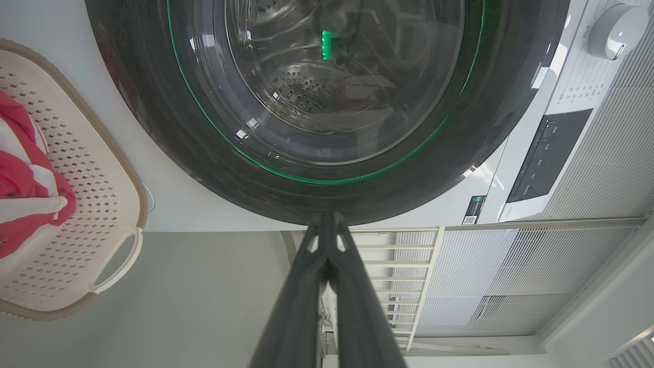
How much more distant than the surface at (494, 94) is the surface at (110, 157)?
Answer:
~3.7 in
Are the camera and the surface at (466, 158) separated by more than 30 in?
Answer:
No
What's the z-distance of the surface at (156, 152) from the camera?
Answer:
~15.0 in
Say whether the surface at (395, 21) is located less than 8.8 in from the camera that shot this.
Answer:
No
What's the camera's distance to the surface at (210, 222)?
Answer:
~18.5 in
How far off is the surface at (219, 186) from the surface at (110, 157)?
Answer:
~7.0 in
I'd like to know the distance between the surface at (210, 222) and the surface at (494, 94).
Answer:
~19.2 in
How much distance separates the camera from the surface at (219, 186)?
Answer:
~14.6 in
